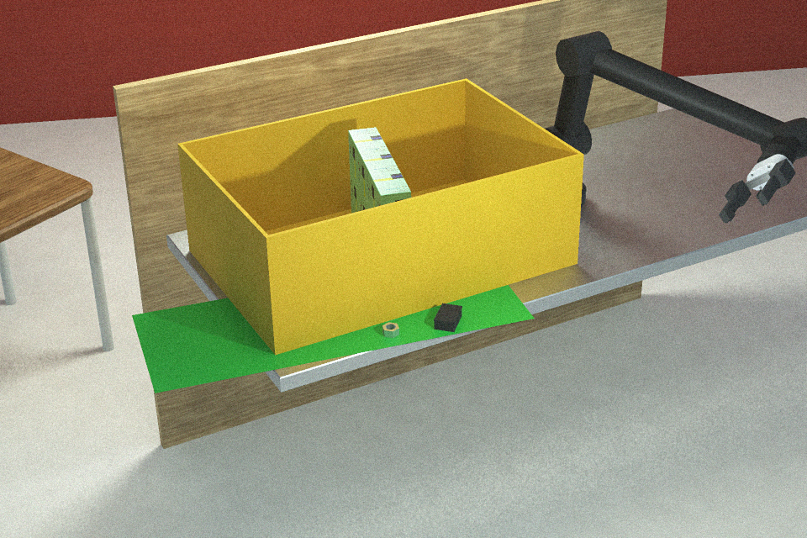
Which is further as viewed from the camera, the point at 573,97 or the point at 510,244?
the point at 573,97

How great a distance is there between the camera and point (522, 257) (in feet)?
7.754

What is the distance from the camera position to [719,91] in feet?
15.576

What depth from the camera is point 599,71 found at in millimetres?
2433

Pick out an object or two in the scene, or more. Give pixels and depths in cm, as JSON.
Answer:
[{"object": "block", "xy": [448, 317], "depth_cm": 224.9}]

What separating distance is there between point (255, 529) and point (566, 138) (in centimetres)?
103.4

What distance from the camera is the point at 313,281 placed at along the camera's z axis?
2.164m

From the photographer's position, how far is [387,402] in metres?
3.165

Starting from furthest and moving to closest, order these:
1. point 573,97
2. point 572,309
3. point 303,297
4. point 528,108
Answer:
point 572,309 → point 528,108 → point 573,97 → point 303,297

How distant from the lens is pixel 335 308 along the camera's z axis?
221.1 cm

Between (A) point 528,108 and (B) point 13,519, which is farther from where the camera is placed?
(A) point 528,108

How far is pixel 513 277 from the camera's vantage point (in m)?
2.374

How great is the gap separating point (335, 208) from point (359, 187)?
19.9cm

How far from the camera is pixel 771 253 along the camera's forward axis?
147.50 inches

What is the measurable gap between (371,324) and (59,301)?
1.578m

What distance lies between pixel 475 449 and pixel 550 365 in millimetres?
384

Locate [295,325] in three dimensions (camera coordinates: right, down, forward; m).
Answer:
(-0.177, 0.093, 2.187)

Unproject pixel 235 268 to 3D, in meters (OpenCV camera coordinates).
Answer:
(-0.285, -0.001, 2.267)
